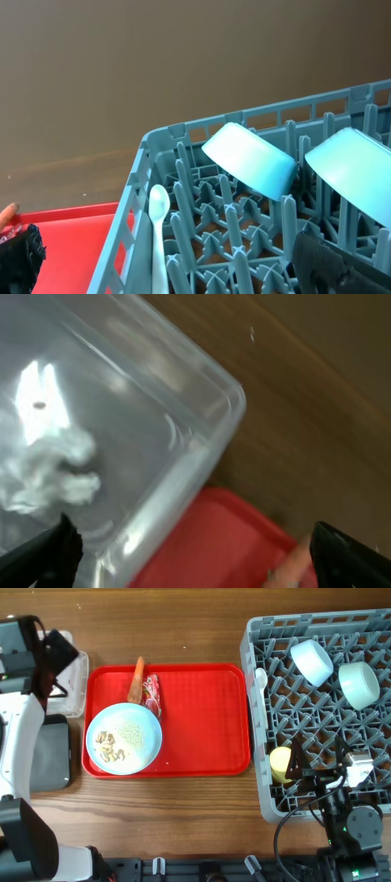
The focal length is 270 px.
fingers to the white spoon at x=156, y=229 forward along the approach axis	18 cm
